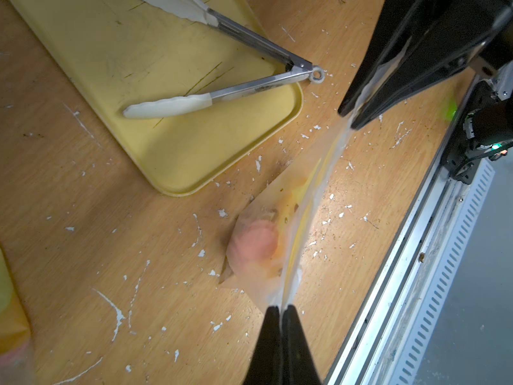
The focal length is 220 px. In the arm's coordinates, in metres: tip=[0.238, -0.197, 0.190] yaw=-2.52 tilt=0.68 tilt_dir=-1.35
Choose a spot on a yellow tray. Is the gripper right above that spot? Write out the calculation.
Yellow tray: at (132, 55)
Where the gripper would land: (232, 260)
Gap right in the picture ≈ -0.121 m
Gap up in the picture ≈ 0.222 m
Picture right, in the arm's axes = (cos(yaw), sin(yaw)) = (cos(-2.52), sin(-2.52)) = (-0.813, -0.582)
Picture up, in the arm's axes = (-sin(yaw), cos(yaw)) = (0.582, -0.813)
Move = gap right × picture right + gap up × picture up = -0.121 × (-0.813, -0.582) + 0.222 × (0.582, -0.813) = (0.228, -0.110) m
Goal = tip + move = (0.238, -0.197) + (0.228, -0.110) = (0.466, -0.307) m
Length of the move = √(0.228² + (-0.110)²) = 0.253 m
Lined up (within 0.02 m)? 0.253 ≥ 0.02, so no
